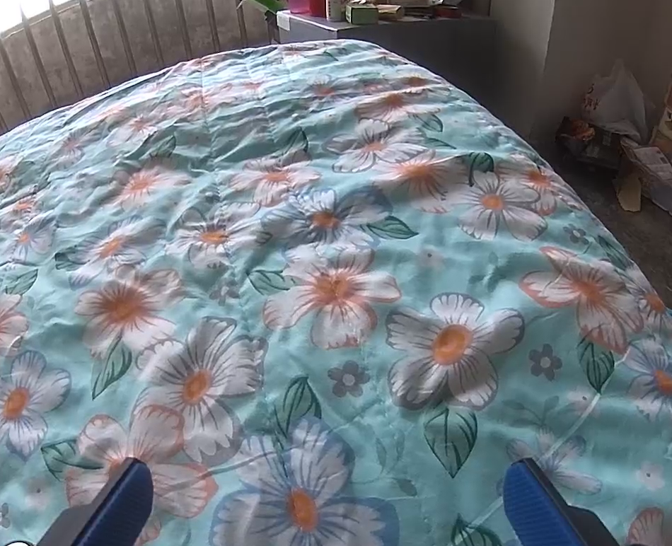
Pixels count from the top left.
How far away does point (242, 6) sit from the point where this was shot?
191.7 cm
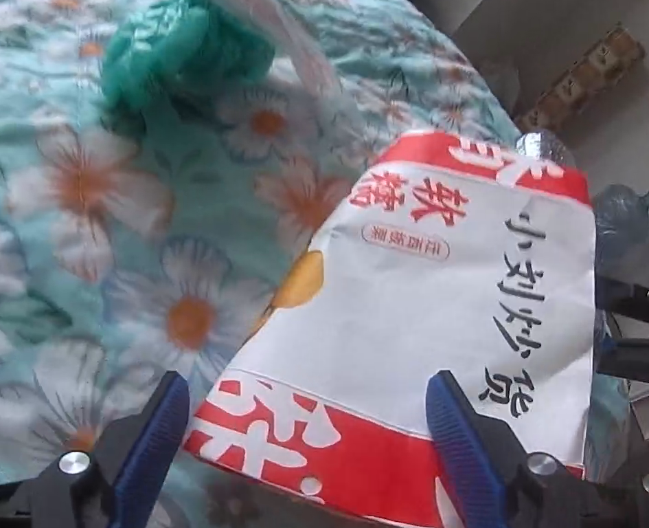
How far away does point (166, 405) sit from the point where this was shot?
9.1 cm
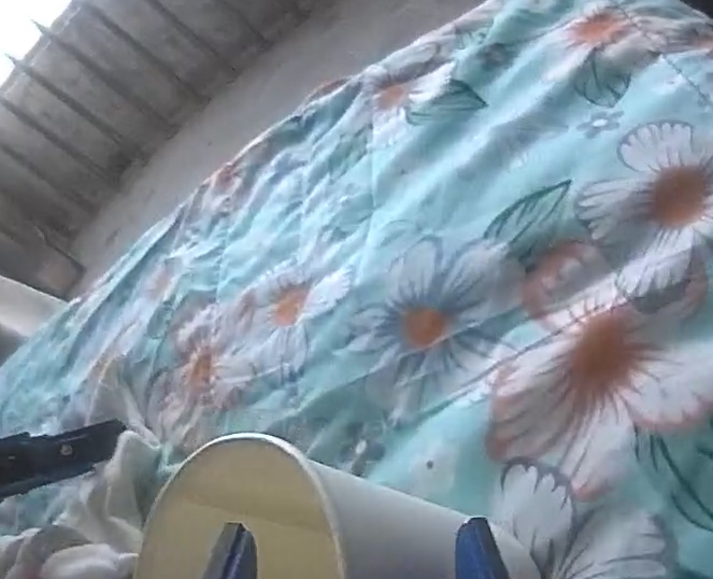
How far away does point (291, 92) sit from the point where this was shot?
175.5 cm
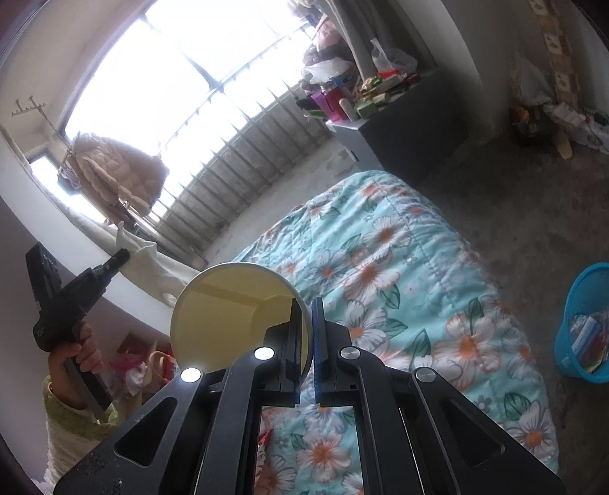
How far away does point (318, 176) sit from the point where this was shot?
171.4 cm
